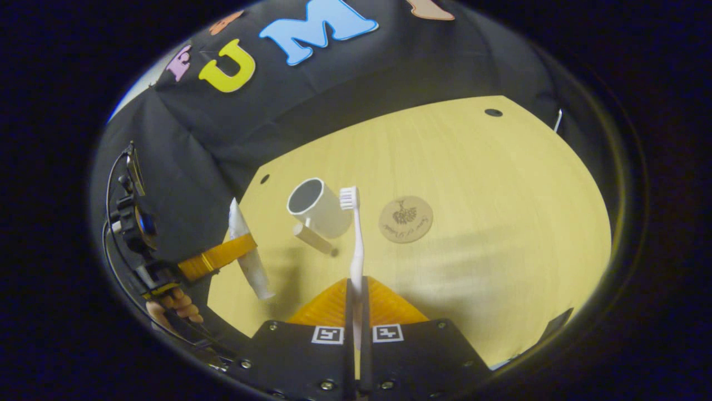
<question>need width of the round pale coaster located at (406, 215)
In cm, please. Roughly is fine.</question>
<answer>9 cm.</answer>
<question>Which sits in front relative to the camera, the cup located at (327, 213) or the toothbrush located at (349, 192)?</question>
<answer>The toothbrush.</answer>
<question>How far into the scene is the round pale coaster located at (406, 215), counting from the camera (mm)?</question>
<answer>302 mm.</answer>
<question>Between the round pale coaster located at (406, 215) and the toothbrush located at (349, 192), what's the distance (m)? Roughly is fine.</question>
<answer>0.17 m.</answer>
